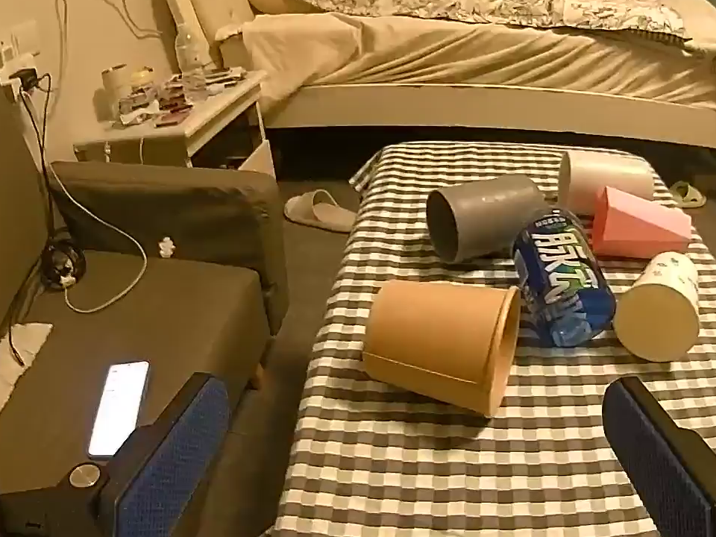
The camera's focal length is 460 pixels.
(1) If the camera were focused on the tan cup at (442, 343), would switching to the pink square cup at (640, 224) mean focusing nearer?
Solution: no
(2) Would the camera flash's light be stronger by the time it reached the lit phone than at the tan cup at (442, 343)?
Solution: no
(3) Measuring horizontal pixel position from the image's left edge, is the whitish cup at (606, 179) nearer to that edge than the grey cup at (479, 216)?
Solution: no
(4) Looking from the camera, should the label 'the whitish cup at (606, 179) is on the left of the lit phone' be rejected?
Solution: yes
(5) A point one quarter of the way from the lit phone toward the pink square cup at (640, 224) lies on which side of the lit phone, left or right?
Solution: right
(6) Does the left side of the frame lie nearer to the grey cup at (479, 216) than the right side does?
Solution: no
